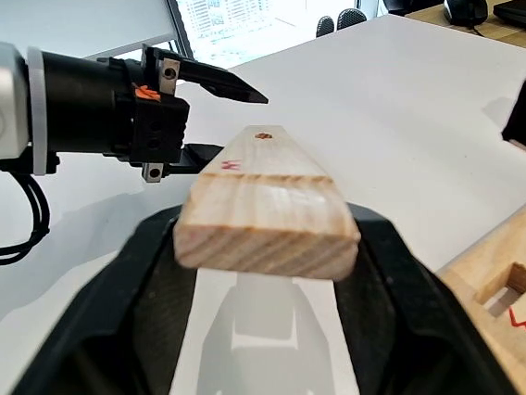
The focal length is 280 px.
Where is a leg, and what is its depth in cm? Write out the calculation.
Location: (265, 192)
Opposite edges: (189, 193), (347, 207)
Size in the image = √((347 − 189)² + (207 − 193)²) = 159 px
Actual size ≈ 4.1 cm
Depth = focal length × actual size ÷ size in the image = 280 × 4.1 ÷ 159 = 7.2 cm
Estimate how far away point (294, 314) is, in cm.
17.7
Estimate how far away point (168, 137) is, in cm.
15.9
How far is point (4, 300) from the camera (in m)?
0.22
